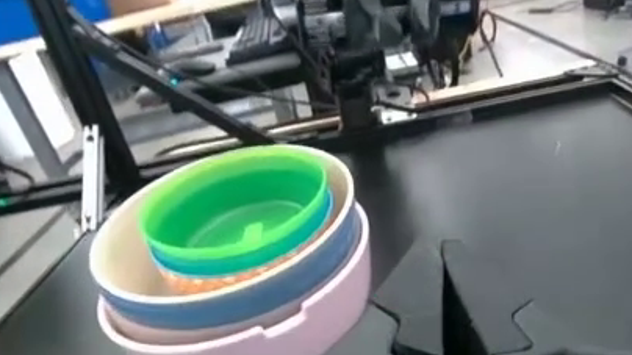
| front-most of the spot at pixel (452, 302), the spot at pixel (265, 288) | The spot at pixel (452, 302) |
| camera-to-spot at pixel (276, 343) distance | 295 millimetres |
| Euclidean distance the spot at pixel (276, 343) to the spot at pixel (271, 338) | 5 millimetres |
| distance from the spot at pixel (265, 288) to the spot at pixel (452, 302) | 218 millimetres |
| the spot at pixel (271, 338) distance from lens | 292 millimetres |
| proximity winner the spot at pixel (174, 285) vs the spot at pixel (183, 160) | The spot at pixel (174, 285) |
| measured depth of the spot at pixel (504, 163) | 635 millimetres |
